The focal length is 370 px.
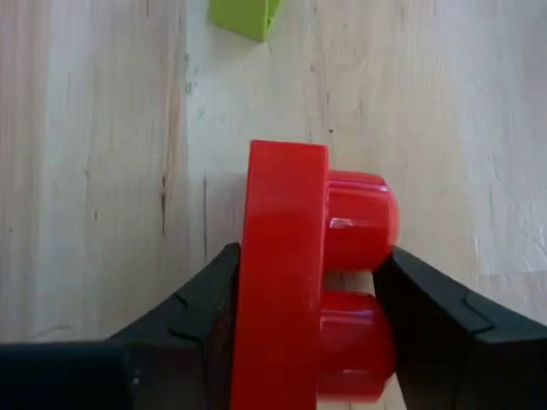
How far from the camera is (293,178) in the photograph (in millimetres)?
83

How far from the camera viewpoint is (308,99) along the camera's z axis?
0.116 meters

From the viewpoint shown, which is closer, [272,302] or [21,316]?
[272,302]

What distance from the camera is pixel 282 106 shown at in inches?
4.52

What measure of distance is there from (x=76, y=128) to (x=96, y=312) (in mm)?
53

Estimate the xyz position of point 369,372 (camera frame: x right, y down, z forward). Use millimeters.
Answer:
(21, 36, 79)

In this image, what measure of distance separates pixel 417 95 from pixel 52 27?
0.379ft

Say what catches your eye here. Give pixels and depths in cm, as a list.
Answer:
- small red building brick [284, 275]: 7.8 cm

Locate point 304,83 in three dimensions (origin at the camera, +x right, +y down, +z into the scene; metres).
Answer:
(0.010, -0.038, 0.117)

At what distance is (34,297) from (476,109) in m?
0.144

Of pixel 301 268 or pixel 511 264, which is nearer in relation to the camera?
pixel 301 268

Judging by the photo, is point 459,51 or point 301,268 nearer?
point 301,268

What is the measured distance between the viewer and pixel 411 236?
0.365ft

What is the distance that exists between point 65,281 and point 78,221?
1.7 centimetres

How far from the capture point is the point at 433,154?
116 mm

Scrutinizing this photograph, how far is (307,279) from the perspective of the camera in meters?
0.078

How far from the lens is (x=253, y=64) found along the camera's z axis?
0.116 meters

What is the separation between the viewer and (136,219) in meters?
0.107
